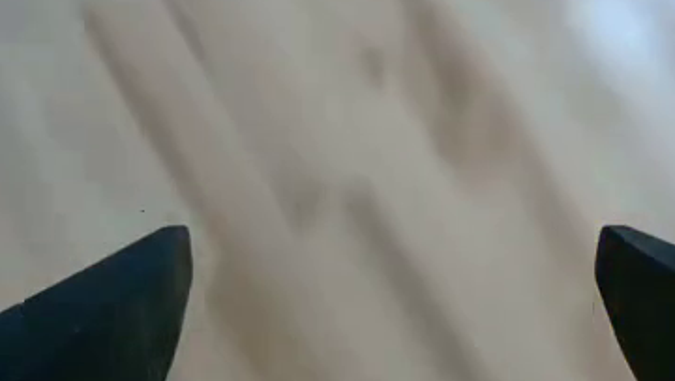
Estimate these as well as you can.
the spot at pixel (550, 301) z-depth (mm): 349
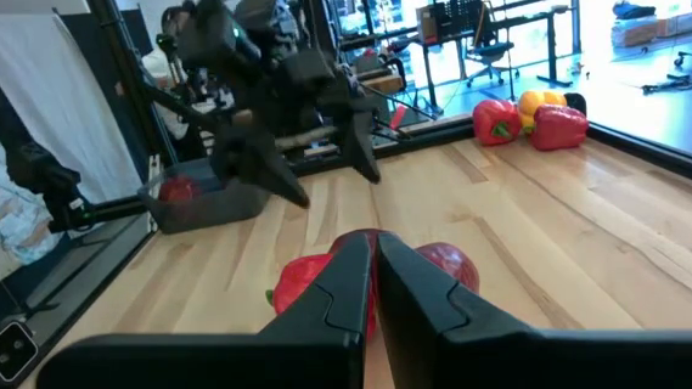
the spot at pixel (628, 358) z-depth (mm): 36
